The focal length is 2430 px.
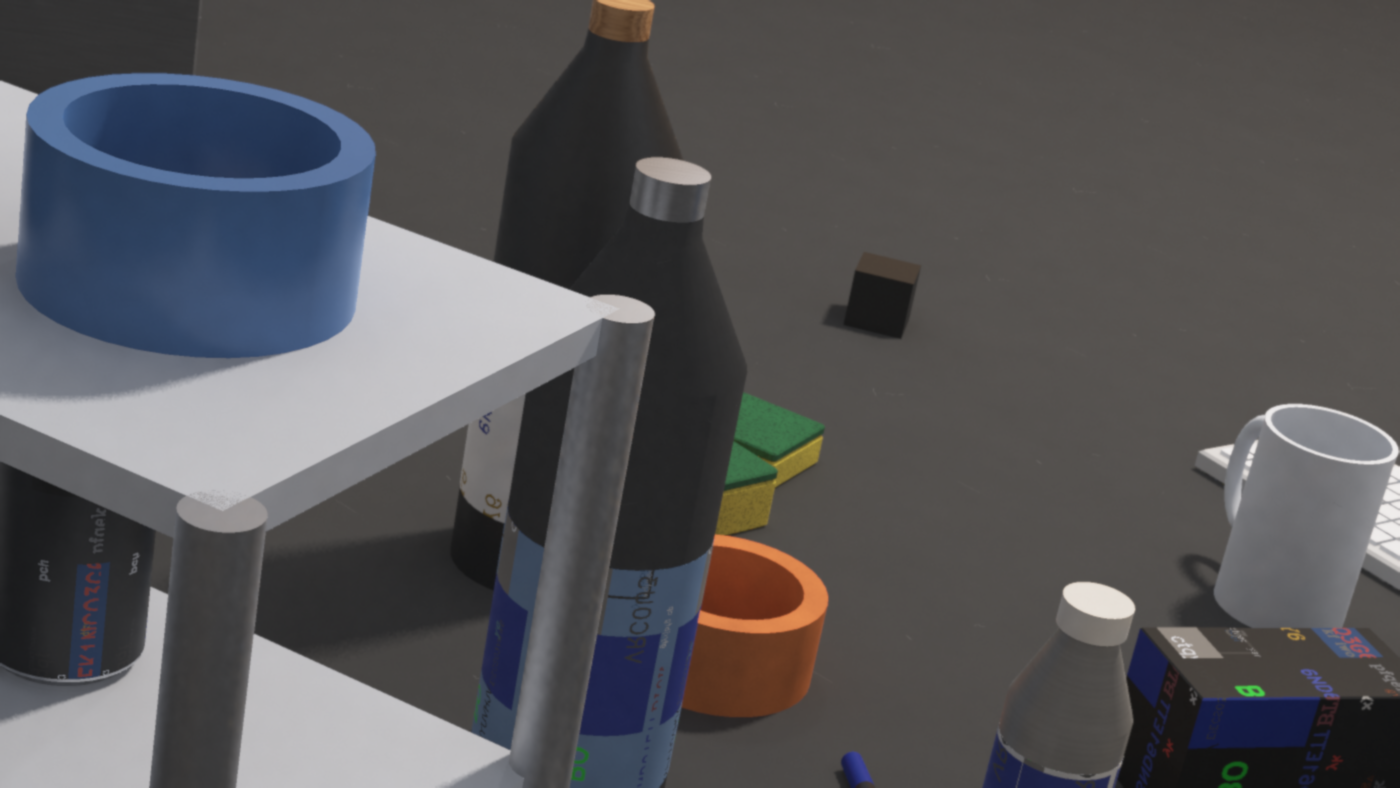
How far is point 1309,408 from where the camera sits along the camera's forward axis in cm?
139.7

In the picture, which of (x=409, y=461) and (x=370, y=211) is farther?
(x=370, y=211)

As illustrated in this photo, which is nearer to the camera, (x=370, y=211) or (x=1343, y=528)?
(x=1343, y=528)

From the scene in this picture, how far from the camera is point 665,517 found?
975mm

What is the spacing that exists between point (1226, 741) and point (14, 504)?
0.61 metres

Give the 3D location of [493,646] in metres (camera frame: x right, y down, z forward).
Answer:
(-0.087, 0.107, 1.024)

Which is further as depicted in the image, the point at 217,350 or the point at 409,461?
the point at 409,461

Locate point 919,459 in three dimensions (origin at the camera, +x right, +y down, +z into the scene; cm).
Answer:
(13.7, 4.1, 151.5)

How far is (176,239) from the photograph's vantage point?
2.085 ft

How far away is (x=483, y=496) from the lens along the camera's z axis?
1254mm

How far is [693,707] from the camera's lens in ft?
3.91

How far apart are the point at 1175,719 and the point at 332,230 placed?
62.2 cm

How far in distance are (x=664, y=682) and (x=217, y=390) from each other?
0.42m

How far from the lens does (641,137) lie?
1182mm

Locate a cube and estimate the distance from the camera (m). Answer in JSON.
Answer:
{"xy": [882, 295], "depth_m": 1.688}

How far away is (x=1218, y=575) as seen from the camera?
1413 mm

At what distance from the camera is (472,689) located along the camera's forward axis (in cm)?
117.4

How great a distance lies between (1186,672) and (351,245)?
23.78 inches
